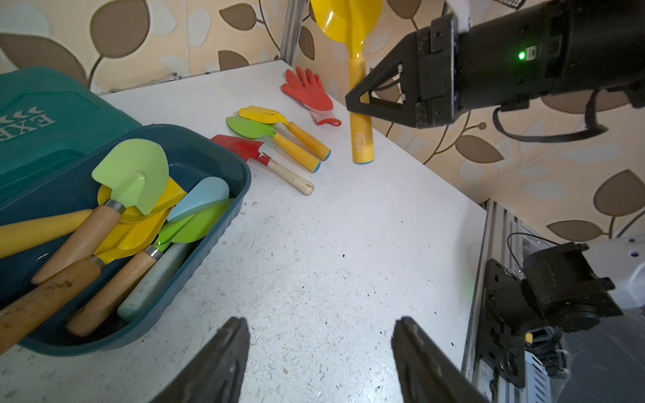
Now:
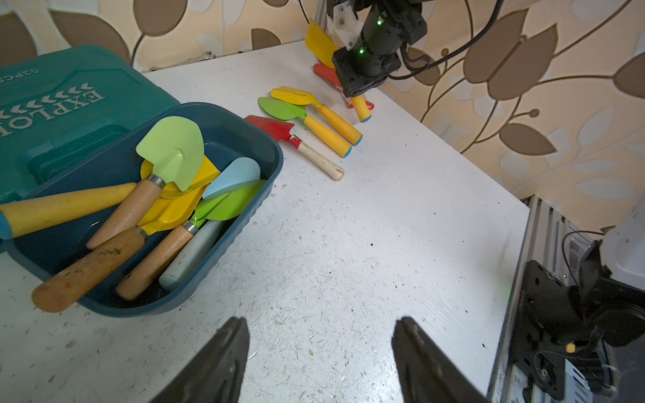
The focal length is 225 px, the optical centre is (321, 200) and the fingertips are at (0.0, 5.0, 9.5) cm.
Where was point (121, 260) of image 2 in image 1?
[73, 294]
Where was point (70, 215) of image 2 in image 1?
[13, 248]
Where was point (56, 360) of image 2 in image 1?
out of view
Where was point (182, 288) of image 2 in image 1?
[143, 317]
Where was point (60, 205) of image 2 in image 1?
[1, 238]
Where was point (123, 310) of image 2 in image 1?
[75, 348]
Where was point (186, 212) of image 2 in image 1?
[149, 236]
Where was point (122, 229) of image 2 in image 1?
[75, 260]
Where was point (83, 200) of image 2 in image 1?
[29, 231]
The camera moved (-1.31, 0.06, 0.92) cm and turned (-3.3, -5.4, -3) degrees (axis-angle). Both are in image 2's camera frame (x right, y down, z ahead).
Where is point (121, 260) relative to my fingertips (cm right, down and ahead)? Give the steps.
Same point in image 1: (73, 294)
Lens distortion: small
With the camera's turn undone = (73, 294) rotated by (3.3, 5.4, 3) degrees = (116, 260)
Parallax in x = 116 − 121 = -5 px, too small to triangulate
Estimated depth ≈ 19.8 cm
Right of the camera ≈ -17.7 cm
Down from the camera ≈ 5.0 cm
From the fingertips = (right, down, depth) − fingertips = (-17.7, 5.0, 19.8) − (0.0, 5.0, 9.5) = (-17.7, 0.0, 10.3) cm
Between the fingers? no
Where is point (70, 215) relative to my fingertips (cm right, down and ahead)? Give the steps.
Same point in image 1: (13, 248)
Lens distortion: small
With the camera's turn undone = (13, 248) rotated by (3.3, 5.4, 3) degrees = (68, 216)
Parallax in x = 68 − 70 = -2 px, too small to triangulate
Estimated depth ≈ 20.0 cm
Right of the camera ≈ -22.4 cm
Down from the camera ≈ 1.2 cm
From the fingertips = (right, down, depth) − fingertips = (-22.4, 1.2, 20.0) − (0.0, 5.0, 9.5) = (-22.4, -3.8, 10.5) cm
Between the fingers? no
